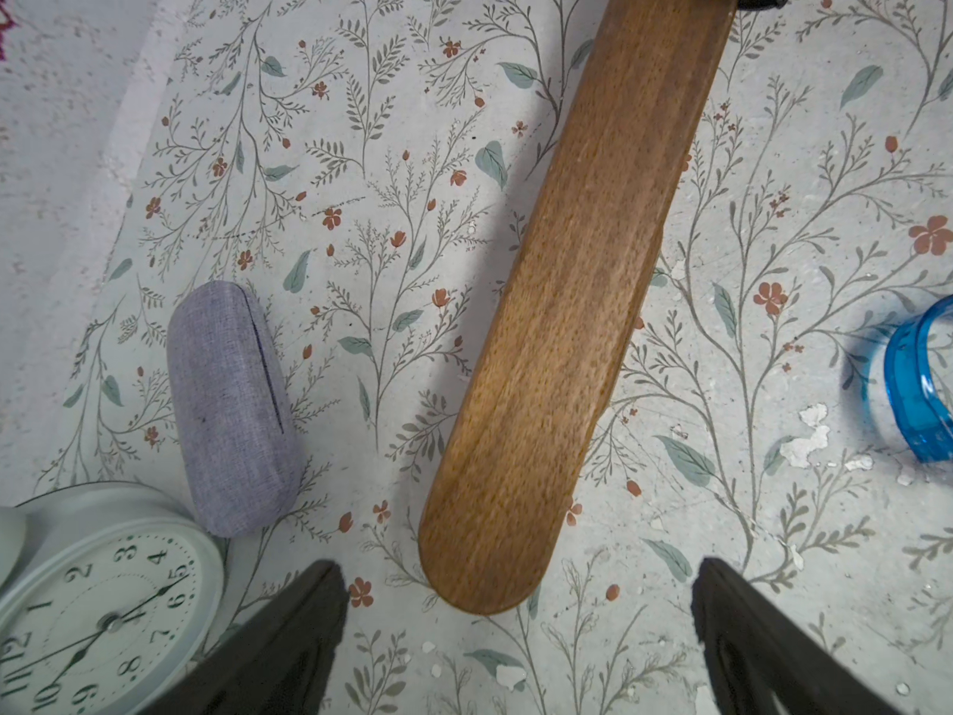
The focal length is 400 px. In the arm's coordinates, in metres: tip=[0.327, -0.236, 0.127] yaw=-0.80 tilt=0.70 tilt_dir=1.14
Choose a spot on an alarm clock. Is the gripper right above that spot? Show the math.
Alarm clock: at (101, 609)
Spot straight below the gripper: (596, 500)
Gap right in the image ≈ -0.227 m
Gap up in the image ≈ -0.046 m
Image right, in the arm's axes = (cos(yaw), sin(yaw)) = (cos(-0.80), sin(-0.80)) = (0.697, -0.717)
Image up, in the arm's axes = (-sin(yaw), cos(yaw)) = (0.717, 0.697)
Move = gap right × image right + gap up × image up = -0.227 × (0.697, -0.717) + (-0.046) × (0.717, 0.697) = (-0.191, 0.131) m
New position = tip + move = (0.327, -0.236) + (-0.191, 0.131) = (0.136, -0.105) m
Length of the move = √((-0.191)² + 0.131²) = 0.232 m
Lined up (within 0.02 m)? 0.232 ≥ 0.02, so no
